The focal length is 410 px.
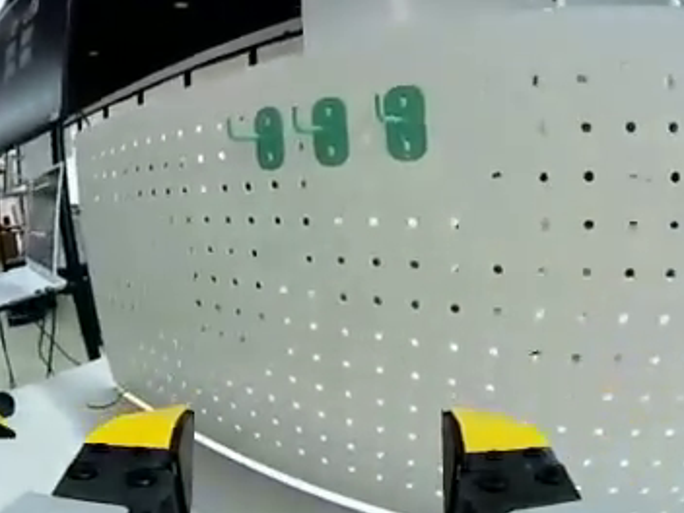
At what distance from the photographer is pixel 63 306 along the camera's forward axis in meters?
2.752

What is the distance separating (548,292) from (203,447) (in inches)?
15.32

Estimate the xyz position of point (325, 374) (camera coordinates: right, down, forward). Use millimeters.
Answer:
(-12, 89, 303)

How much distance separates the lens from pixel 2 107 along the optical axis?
2.037 feet

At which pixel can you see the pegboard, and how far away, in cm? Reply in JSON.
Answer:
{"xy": [539, 288], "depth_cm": 21.3}

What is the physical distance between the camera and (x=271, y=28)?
338.8 centimetres

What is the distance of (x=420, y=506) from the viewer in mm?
287

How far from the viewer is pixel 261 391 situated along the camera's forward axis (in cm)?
34.5

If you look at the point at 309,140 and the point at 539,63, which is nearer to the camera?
the point at 539,63

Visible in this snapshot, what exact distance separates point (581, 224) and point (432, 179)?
90mm

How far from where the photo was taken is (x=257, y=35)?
3.536m

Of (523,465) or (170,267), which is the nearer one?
(523,465)

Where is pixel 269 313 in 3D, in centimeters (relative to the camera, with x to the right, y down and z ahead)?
(-5.7, 4.6, 31.8)

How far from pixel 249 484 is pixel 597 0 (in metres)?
2.911

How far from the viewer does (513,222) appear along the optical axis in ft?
0.698

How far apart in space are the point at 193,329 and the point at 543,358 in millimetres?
304

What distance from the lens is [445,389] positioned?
25.6 cm

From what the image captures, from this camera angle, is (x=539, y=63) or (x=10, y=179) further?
(x=10, y=179)
